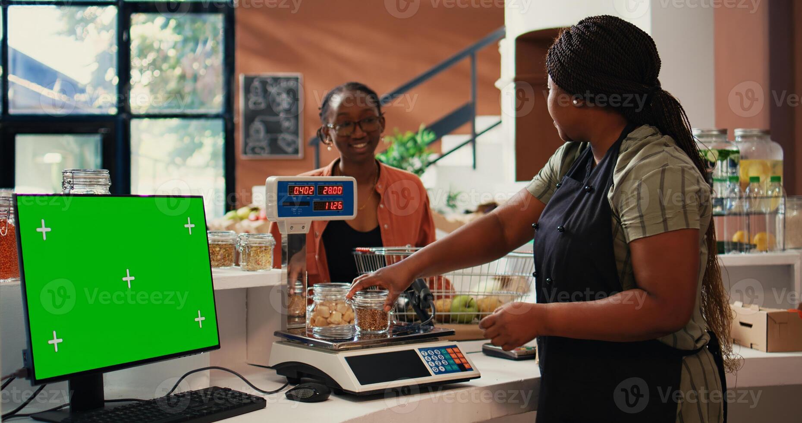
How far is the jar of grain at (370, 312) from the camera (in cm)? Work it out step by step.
Opposite edges: (370, 289), (370, 334)
True size ≈ 9.5 cm
Apparent size = 334 - 289 = 45 px
Focal length ≈ 700 px
Depth = focal length · true size / apparent size = 700 · 9.5 / 45 = 147.8 cm
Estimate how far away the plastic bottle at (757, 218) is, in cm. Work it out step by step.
Opposite edges: (753, 175), (759, 251)
True size ≈ 24.9 cm
Apparent size = √((759 - 753)² + (251 - 175)²) = 76 px
Depth = focal length · true size / apparent size = 700 · 24.9 / 76 = 229.3 cm
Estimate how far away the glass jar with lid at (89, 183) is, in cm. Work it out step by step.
Opposite edges: (62, 181), (110, 182)
True size ≈ 9.7 cm
Apparent size = √((110 - 62)² + (182 - 181)²) = 48 px
Depth = focal length · true size / apparent size = 700 · 9.7 / 48 = 141.5 cm
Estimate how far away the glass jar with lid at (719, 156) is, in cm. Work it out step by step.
Opposite edges: (703, 128), (725, 184)
True size ≈ 19.9 cm
Apparent size = √((725 - 703)² + (184 - 128)²) = 60 px
Depth = focal length · true size / apparent size = 700 · 19.9 / 60 = 232.2 cm
